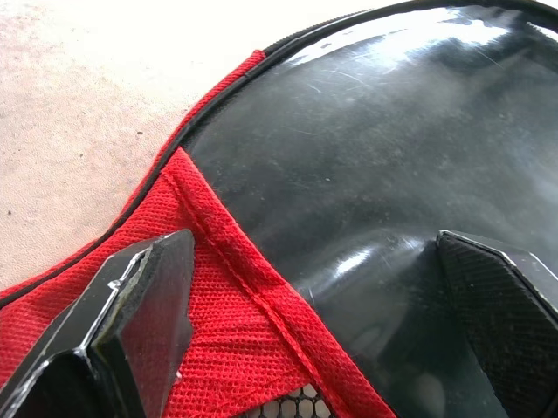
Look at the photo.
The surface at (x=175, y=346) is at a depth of 8 cm.
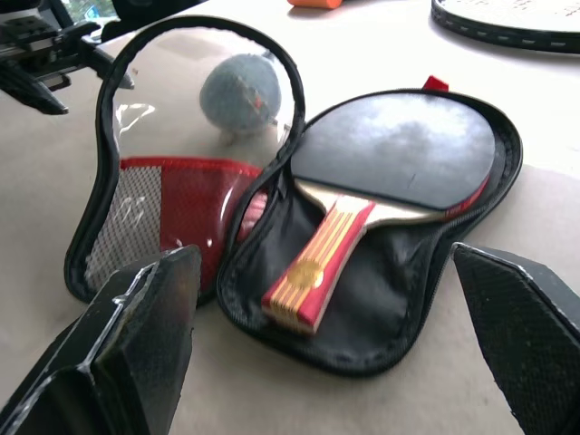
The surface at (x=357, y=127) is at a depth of 24 cm.
